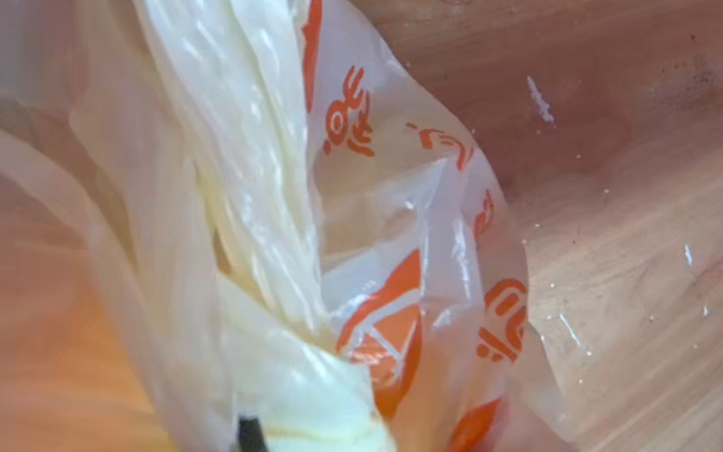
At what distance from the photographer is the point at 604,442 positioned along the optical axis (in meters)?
0.379

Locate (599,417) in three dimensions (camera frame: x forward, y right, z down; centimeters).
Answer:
(37.6, 12.1, 9.1)

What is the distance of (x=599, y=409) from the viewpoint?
0.376 meters

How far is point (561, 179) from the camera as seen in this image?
356mm

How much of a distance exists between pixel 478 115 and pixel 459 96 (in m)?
0.015

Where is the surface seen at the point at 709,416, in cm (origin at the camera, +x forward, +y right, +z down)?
(42.6, 19.5, 9.8)

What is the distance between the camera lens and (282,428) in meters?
0.113

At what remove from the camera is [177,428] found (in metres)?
0.089

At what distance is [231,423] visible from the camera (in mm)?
90

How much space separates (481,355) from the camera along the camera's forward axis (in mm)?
201

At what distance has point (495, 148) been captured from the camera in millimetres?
330

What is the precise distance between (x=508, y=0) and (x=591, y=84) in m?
0.072

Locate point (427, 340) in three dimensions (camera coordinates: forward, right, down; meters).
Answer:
(0.191, 0.017, 0.030)

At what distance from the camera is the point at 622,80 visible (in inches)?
14.99
